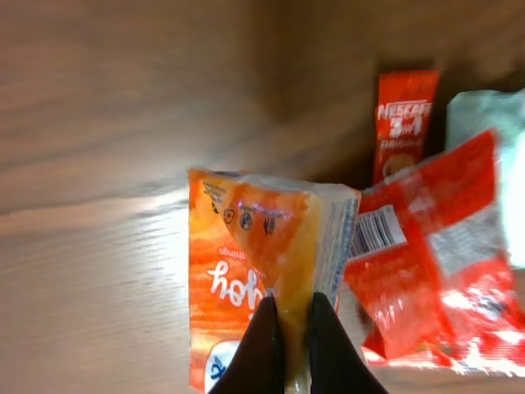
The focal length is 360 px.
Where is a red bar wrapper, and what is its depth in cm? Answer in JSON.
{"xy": [429, 277], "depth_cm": 17.5}
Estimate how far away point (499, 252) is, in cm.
17.5
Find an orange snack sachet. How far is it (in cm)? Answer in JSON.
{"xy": [407, 87], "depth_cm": 18.1}
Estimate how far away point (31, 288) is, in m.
0.232
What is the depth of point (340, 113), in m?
0.195
